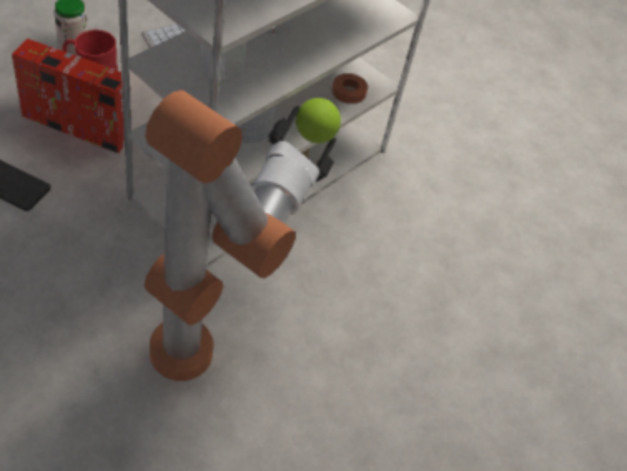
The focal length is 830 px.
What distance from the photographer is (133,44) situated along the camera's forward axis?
6.018 ft

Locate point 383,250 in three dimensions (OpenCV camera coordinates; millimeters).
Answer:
(129, 27, 1567)

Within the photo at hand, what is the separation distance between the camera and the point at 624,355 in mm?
1499

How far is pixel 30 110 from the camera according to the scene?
162.3 centimetres

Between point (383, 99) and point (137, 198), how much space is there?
49.9cm

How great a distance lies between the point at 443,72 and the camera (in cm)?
191.3

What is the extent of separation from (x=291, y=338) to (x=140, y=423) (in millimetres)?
292

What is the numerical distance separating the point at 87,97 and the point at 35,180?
0.187 metres

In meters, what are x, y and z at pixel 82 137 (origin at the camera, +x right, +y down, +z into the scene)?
(-0.462, -0.196, 1.626)

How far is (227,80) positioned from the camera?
129.7 cm

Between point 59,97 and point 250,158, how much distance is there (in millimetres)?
428

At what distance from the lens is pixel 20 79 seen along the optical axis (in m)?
1.563

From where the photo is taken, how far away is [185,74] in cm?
129.4

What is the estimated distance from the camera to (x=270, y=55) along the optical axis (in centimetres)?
134.9

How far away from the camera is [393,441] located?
1.333 m

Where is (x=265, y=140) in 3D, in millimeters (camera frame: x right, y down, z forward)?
(-85, -167, 1456)
